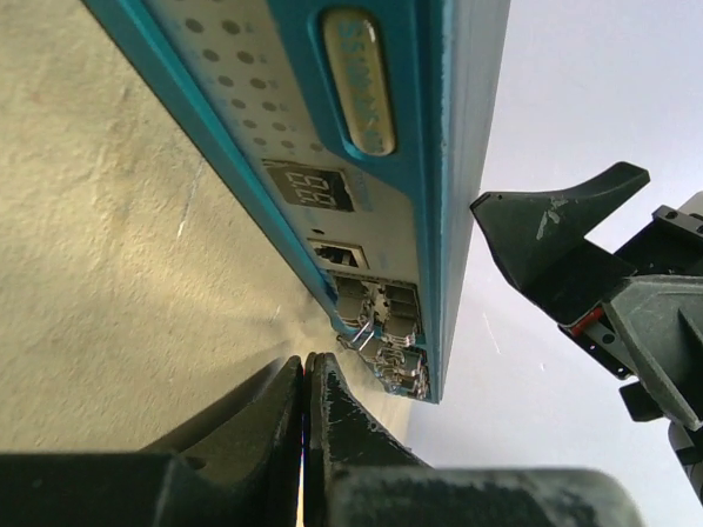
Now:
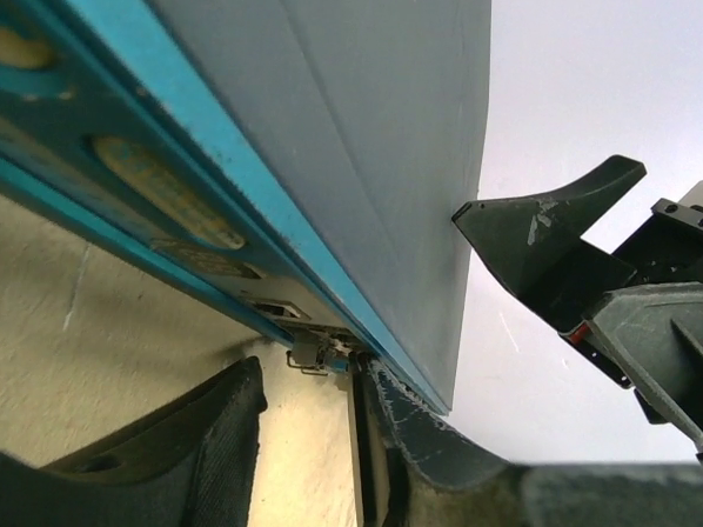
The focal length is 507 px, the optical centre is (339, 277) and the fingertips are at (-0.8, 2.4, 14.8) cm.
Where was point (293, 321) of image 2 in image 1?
[347, 272]
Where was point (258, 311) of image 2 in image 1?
[315, 257]
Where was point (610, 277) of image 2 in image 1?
[611, 275]
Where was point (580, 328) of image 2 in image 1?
[583, 319]
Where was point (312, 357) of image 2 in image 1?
[356, 313]
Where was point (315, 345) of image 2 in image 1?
[359, 301]
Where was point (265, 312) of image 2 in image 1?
[323, 259]
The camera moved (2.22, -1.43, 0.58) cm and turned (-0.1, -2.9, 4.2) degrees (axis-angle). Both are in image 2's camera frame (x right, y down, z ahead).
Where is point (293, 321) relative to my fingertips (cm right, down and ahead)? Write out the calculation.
Match in image 1: (347, 272)
Lens distortion: small
Without the rotation = (347, 272) rotated by (0.1, 2.9, -4.2) degrees = (372, 270)
Shift in x = 372 − 293 = 79 px
Pixels from centre = 372 − 339 = 33 px
Depth = (focal length × move right − pixels from centre × move ahead) / shift = (507 × 2.22 − 33 × 0.58) / 79 = (1125.54 − 19.14) / 79 = 1106.4 / 79 = 14.0 cm
Right of the camera = (x − centre x) × depth / focal length = (293 − 339) × 14.0 / 507 = -1.3 cm
Down from the camera = (y − centre y) × depth / focal length = (321 − 277) × 14.0 / 507 = 1.2 cm
From the fingertips = (right, down, depth) − fingertips = (-1.3, 1.2, 14.0) − (-0.8, 2.4, 14.8) = (-0.5, -1.2, -0.8) cm
Between the fingers? maybe
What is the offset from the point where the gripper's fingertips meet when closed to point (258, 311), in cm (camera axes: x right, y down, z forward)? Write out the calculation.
Match in image 1: (315, 257)
Lens distortion: small
Without the rotation = (315, 257) rotated by (0.1, 2.9, -4.2) degrees = (339, 257)
Shift in x = 339 − 258 = 81 px
Pixels from centre = 339 − 339 = 0 px
Depth = (focal length × move right − pixels from centre × move ahead) / shift = (507 × 2.22 − 0 × 0.58) / 81 = (1125.54 − 0) / 81 = 1125.54 / 81 = 13.9 cm
Right of the camera = (x − centre x) × depth / focal length = (258 − 339) × 13.9 / 507 = -2.2 cm
Down from the camera = (y − centre y) × depth / focal length = (311 − 277) × 13.9 / 507 = 0.9 cm
From the fingertips = (right, down, depth) − fingertips = (-2.2, 0.9, 13.9) − (-0.8, 2.4, 14.8) = (-1.4, -1.5, -0.9) cm
Between the fingers? maybe
